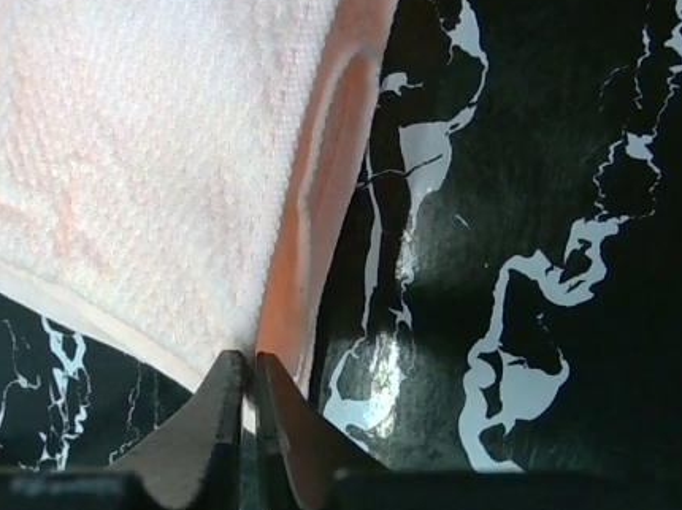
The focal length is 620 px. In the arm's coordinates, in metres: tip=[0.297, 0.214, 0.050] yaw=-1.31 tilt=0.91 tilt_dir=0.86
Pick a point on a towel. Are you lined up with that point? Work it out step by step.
Towel: at (107, 102)
Spot straight below the gripper: (257, 364)
Error right in the image ≈ -0.063 m
Error up in the image ≈ 0.069 m
Image right, in the arm's axes = (cos(yaw), sin(yaw)) = (cos(-1.31), sin(-1.31)) = (0.258, -0.966)
Image up, in the arm's axes = (-sin(yaw), cos(yaw)) = (0.966, 0.258)
Move = error right * image right + error up * image up = -0.063 * (0.258, -0.966) + 0.069 * (0.966, 0.258) = (0.050, 0.079) m
New position = tip + move = (0.297, 0.214) + (0.050, 0.079) = (0.347, 0.293) m
Distance to move = sqrt(0.050^2 + 0.079^2) = 0.093 m
Lined up (within 0.02 m)? 0.093 >= 0.02, so no
